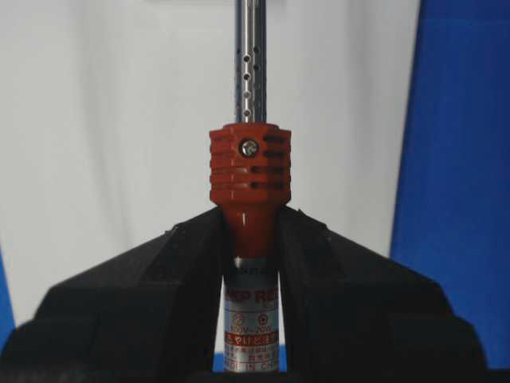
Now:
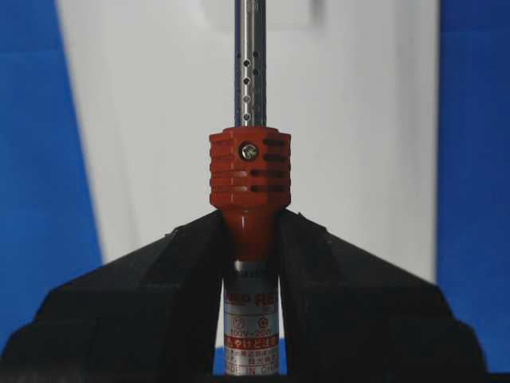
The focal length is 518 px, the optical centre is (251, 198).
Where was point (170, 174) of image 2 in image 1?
[100, 182]
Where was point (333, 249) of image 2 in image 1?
on the gripper
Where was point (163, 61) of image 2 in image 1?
[92, 48]
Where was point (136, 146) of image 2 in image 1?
[58, 148]
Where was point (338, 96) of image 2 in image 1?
[302, 100]
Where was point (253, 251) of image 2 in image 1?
moved
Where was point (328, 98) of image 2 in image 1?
[291, 102]
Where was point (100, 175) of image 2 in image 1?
[12, 180]
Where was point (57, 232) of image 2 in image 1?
out of view
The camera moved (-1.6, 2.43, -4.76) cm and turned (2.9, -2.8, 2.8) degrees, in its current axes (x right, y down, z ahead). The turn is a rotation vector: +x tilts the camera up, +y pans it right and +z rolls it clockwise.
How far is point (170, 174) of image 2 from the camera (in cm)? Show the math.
In image 1: (100, 182)
Lens distortion: small
Corrected for the turn = (100, 182) rotated by (-2.9, 2.8, -2.8) degrees = (127, 215)
Disparity in x = 127 - 170 = -43 px
Pixels from centre = 127 - 251 = -124 px
Depth = (focal length * move right - pixels from centre * move ahead) / disparity = (518 * (-1.6) - (-124) * (-4.76)) / (-43) = (-828.8 - 590.24) / (-43) = -1419.04 / (-43) = 33.0 cm
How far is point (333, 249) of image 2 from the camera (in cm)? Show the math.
In image 1: it moves with the camera, so can't triangulate
Estimated depth ≈ 10.5 cm
